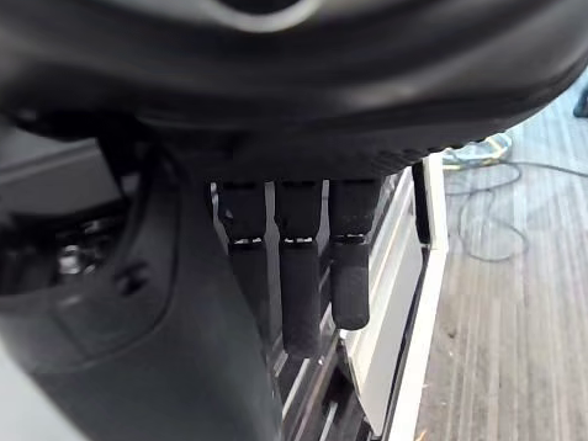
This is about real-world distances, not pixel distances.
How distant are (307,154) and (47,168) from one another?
0.045 m

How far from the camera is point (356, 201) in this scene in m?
0.127

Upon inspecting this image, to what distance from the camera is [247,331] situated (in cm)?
7.7

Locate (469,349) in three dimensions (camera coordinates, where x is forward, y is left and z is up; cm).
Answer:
(84.9, -38.4, -28.4)

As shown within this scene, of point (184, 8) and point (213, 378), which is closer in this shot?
point (184, 8)

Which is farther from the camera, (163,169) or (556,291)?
(556,291)

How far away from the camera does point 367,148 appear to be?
71 mm

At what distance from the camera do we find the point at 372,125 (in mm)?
63

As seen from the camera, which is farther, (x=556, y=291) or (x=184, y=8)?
(x=556, y=291)

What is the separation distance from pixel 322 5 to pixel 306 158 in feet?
0.104

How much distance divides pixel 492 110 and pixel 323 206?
81 millimetres

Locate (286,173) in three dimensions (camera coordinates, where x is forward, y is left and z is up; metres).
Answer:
(0.081, 0.002, 0.010)

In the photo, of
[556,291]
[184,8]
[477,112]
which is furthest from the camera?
[556,291]

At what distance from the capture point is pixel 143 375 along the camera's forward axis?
0.188 feet

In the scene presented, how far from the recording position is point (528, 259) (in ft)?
3.359

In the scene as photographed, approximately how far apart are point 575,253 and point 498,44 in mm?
1187

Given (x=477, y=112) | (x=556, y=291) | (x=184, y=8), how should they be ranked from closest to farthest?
(x=184, y=8) < (x=477, y=112) < (x=556, y=291)

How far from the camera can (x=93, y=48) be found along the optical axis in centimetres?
4.6

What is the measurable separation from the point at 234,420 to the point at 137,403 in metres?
0.021

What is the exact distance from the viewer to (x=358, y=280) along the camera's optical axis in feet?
0.467

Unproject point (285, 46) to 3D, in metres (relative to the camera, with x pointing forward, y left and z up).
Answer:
(0.050, 0.001, 0.024)

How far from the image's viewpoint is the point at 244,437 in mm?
75

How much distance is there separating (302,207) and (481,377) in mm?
830
